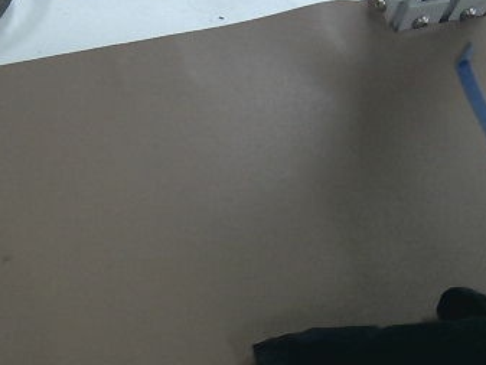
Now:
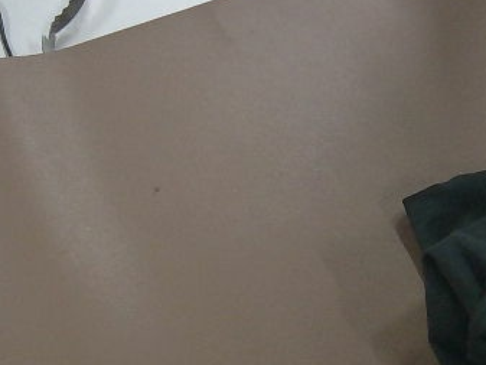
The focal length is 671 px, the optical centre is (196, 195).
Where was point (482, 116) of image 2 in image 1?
[389, 223]
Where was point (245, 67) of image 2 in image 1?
[139, 127]
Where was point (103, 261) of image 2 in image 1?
out of view
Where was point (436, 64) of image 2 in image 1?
[350, 154]
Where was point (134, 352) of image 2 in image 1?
out of view
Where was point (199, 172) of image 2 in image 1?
[59, 245]
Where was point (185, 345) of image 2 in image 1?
out of view
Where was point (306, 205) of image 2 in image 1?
[170, 302]
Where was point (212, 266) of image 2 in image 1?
[48, 361]
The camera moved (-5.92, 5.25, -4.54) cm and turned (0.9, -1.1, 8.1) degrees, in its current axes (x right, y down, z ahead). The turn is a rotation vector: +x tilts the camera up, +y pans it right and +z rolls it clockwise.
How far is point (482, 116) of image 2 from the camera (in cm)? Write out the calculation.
Same point in image 1: (389, 223)
Lens distortion: small
Without the rotation = (389, 223) rotated by (-0.9, 1.1, -8.1) degrees = (406, 205)
Disparity in y = 205 - 116 = 89 px
Pixels from centre = 205 - 195 = 10 px
Depth = (focal length * move down - pixels from centre * move ahead) / disparity = (671 * 5.25 - 10 * (-4.54)) / 89 = (3522.75 - (-45.4)) / 89 = 3568.15 / 89 = 40.1 cm
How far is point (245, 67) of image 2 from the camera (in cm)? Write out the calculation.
Same point in image 1: (139, 127)
Lens distortion: small
Without the rotation = (139, 127) rotated by (-0.9, 1.1, -8.1) degrees = (144, 145)
Disparity in x = 144 - 245 = -101 px
Pixels from centre = 144 - 196 = -52 px
Depth = (focal length * move right - pixels from centre * move ahead) / disparity = (671 * (-5.92) - (-52) * (-4.54)) / (-101) = (-3972.32 - 236.08) / (-101) = -4208.4 / (-101) = 41.7 cm
